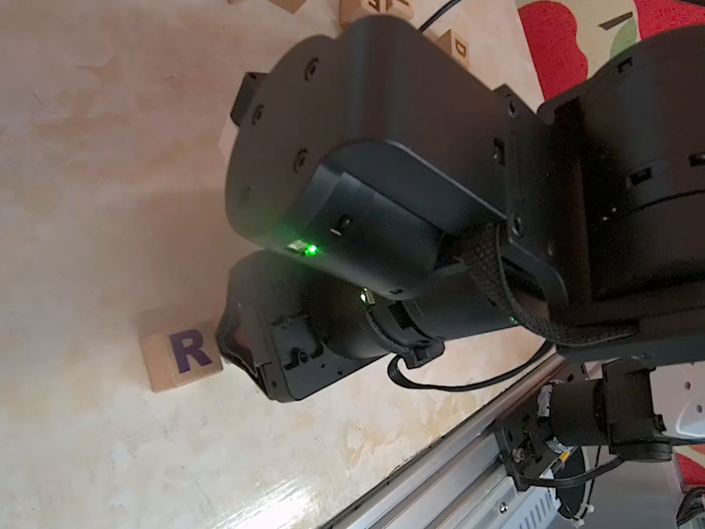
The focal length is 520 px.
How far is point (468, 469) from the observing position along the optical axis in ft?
1.460

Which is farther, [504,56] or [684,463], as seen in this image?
[684,463]

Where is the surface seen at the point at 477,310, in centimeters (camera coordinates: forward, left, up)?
(18.2, -4.5, -1.6)

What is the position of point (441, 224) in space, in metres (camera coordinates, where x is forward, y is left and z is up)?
(0.141, -0.025, 0.010)

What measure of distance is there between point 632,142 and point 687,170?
1.9 centimetres

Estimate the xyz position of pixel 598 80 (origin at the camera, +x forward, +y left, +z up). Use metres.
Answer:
(0.167, -0.081, 0.056)

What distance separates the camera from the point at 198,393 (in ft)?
1.015

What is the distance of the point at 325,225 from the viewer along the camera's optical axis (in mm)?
138

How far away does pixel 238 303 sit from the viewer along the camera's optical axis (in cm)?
25.6

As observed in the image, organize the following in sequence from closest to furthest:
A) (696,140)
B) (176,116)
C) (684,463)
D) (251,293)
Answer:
(696,140) < (251,293) < (176,116) < (684,463)

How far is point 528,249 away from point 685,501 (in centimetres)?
80.1

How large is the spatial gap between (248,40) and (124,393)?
0.824ft

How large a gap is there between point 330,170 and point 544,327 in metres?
0.072

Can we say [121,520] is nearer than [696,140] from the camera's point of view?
No

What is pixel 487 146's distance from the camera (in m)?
0.143

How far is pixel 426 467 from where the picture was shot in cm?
41.3

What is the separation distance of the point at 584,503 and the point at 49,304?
53.7cm

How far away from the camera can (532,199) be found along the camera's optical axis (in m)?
0.150

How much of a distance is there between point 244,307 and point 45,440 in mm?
113

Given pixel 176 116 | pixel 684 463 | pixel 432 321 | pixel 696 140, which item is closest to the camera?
pixel 696 140

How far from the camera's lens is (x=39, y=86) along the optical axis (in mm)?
298

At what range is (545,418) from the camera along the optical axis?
1.666 feet

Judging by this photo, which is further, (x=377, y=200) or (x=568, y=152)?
(x=568, y=152)
